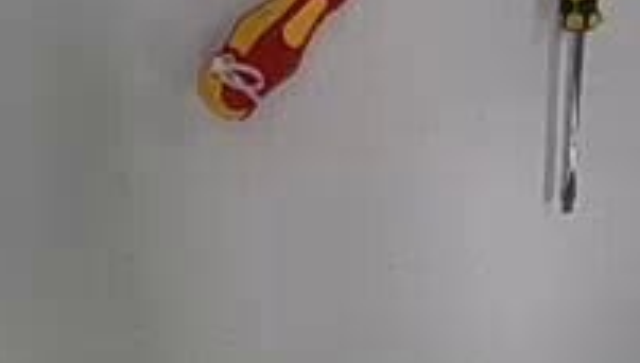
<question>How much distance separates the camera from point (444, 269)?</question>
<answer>Depth: 0.387 metres.</answer>
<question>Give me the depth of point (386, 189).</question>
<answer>Looks like 0.357 metres.</answer>
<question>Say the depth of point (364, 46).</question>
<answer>0.327 metres, roughly.</answer>
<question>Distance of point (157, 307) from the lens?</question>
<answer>Somewhere near 0.330 metres.</answer>
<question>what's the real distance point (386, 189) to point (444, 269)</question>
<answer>Estimated: 0.063 metres.</answer>
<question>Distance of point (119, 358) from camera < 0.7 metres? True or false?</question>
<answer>true</answer>
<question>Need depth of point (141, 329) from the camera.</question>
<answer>About 0.331 metres.</answer>
